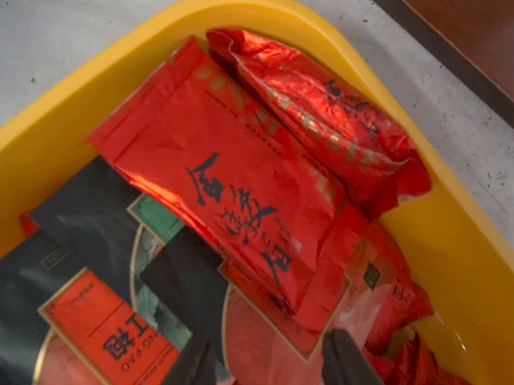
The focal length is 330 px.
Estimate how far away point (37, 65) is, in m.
0.171
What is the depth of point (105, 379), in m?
0.109
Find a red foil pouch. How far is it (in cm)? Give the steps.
Position in the image: (347, 132)
Edge pixels: (252, 33), (408, 197)
Size in pixels = sqrt((408 - 252)**2 + (197 - 33)**2) = 226 px
Actual size ~ 8.3 cm
Distance = focal length * actual size / size in pixels = 330 * 8.3 / 226 = 12.1 cm
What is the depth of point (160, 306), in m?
0.118
